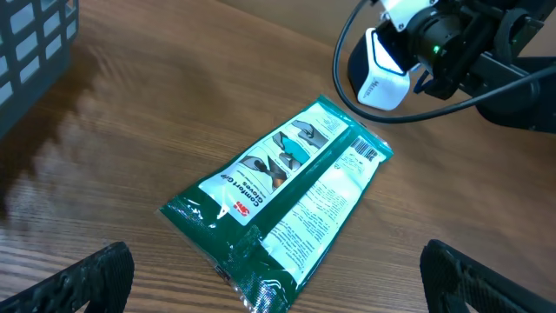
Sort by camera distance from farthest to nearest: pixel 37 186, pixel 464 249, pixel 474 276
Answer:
1. pixel 464 249
2. pixel 37 186
3. pixel 474 276

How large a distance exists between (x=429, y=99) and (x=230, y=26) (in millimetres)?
456

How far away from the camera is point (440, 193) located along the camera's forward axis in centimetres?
42.5

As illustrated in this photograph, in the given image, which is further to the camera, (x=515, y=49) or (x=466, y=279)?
(x=515, y=49)

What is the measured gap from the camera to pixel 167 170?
27.5cm

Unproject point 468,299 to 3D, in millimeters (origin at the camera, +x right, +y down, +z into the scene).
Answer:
(48, 36, 70)

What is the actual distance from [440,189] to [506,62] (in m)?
0.246

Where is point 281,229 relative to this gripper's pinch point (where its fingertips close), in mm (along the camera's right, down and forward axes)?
(3, 35, 171)

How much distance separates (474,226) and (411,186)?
11.1 centimetres

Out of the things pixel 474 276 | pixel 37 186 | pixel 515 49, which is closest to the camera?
pixel 474 276

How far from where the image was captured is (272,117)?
385 millimetres

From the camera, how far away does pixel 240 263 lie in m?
0.237

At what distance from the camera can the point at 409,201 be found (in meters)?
0.387

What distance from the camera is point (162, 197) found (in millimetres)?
256

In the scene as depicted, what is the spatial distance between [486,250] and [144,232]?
1.416ft

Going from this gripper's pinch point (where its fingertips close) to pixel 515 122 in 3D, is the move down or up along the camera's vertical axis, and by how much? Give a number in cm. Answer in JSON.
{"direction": "up", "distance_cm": 6.3}

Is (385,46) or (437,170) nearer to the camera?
(385,46)

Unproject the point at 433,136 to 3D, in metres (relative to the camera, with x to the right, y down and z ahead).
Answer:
(0.295, -0.040, 0.532)

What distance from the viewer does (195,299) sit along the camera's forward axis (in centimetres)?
21.6

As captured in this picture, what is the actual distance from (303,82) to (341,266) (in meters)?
0.302

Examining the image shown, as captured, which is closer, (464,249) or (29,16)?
(29,16)

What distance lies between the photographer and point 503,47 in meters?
0.236

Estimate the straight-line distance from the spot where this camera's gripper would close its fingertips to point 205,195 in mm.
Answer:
179

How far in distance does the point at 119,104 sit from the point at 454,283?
327 millimetres

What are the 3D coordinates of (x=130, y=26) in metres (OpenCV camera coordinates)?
(-0.205, -0.182, 0.389)

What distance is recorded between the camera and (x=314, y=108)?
41.3 centimetres

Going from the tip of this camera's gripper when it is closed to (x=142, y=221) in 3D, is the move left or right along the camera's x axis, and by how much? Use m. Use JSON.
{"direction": "left", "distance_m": 0.113}
